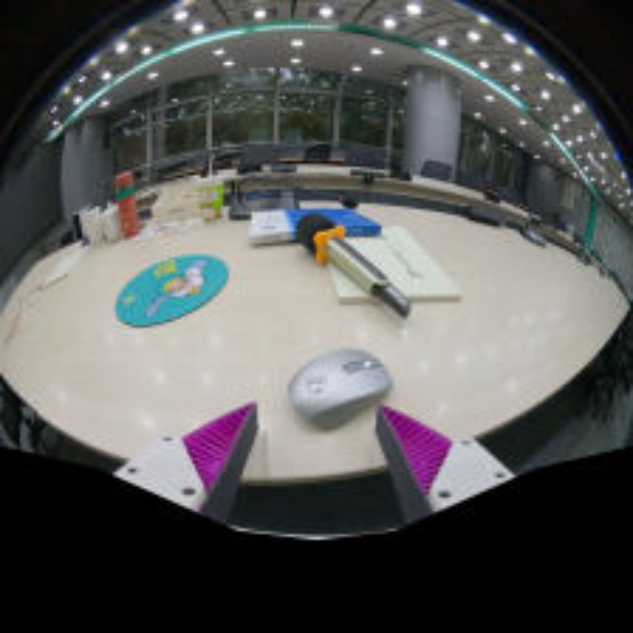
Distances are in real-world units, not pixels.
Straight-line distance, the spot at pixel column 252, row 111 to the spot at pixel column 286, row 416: 553.6 cm.
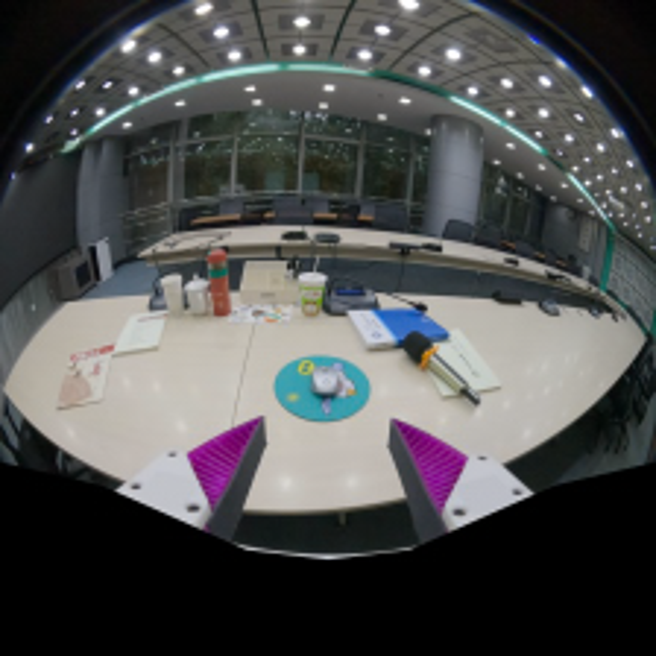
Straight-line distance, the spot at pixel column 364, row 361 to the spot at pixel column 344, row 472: 33.4 cm.
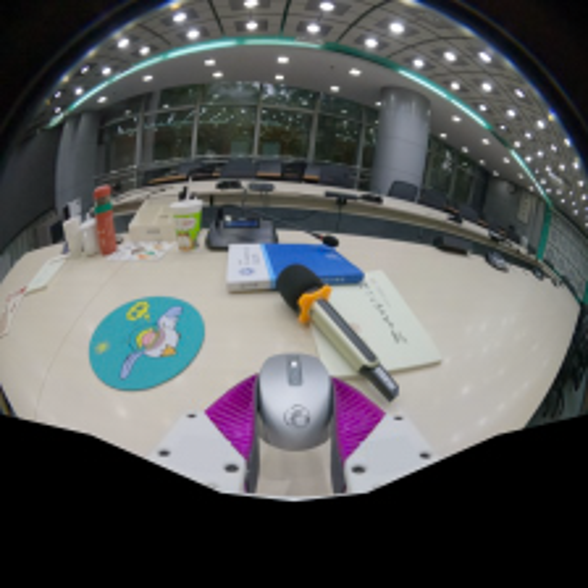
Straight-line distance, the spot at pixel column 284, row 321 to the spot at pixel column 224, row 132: 522.2 cm.
